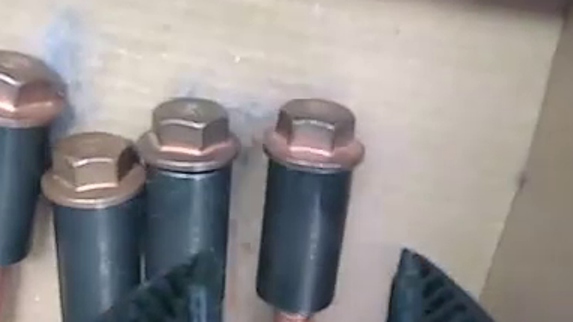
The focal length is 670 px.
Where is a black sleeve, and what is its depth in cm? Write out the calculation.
Position in the image: (302, 229)
Edges: (262, 234), (342, 245)
Size in pixels = sqrt((342 - 262)**2 + (245 - 234)**2) = 81 px
Actual size ~ 1.7 cm
Depth = focal length * actual size / size in pixels = 670 * 1.7 / 81 = 14.1 cm
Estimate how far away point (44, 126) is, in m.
0.134
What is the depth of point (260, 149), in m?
0.150
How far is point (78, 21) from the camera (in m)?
0.140
